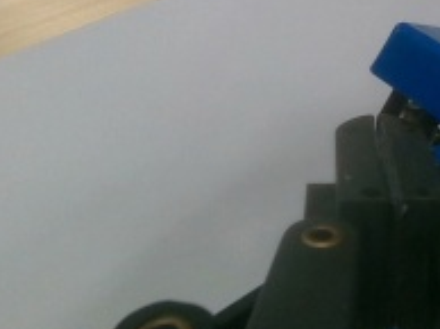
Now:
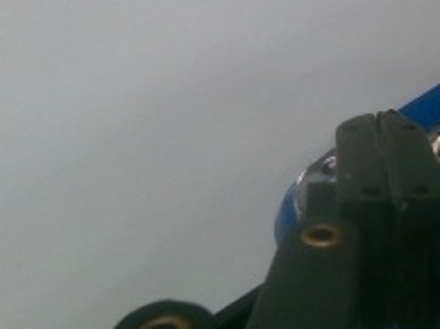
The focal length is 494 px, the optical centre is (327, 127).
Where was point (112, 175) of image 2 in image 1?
[136, 241]
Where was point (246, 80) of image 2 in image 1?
[252, 152]
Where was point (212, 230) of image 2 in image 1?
[221, 291]
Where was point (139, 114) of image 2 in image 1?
[160, 184]
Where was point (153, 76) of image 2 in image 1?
[171, 148]
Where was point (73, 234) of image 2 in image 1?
[104, 295]
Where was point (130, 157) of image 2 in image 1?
[152, 224]
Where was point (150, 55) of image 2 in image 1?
[170, 129]
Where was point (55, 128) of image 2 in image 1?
[88, 197]
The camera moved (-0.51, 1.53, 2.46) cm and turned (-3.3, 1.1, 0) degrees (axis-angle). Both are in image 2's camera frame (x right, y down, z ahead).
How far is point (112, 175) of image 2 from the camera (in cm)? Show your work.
Match in image 1: (136, 241)
Lens distortion: small
Without the rotation = (136, 241) rotated by (3.3, -1.1, 0) degrees = (127, 212)
Parallax in y = 212 − 175 = 37 px
Pixels from centre = 212 − 127 = 85 px
Depth = (focal length × move down − pixels from centre × move ahead) ÷ parallax = (494 × 1.53 − 85 × 2.46) ÷ 37 = (755.82 − 209.1) ÷ 37 = 546.72 ÷ 37 = 14.8 cm
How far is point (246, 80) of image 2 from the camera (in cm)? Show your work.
Match in image 1: (252, 152)
Lens distortion: small
Without the rotation = (252, 152) rotated by (3.3, -1.1, 0) degrees = (242, 124)
Parallax in y = 124 − 80 = 44 px
Pixels from centre = 124 − 127 = -3 px
Depth = (focal length × move down − pixels from centre × move ahead) ÷ parallax = (494 × 1.53 − (-3) × 2.46) ÷ 44 = (755.82 − (-7.38)) ÷ 44 = 763.2 ÷ 44 = 17.3 cm
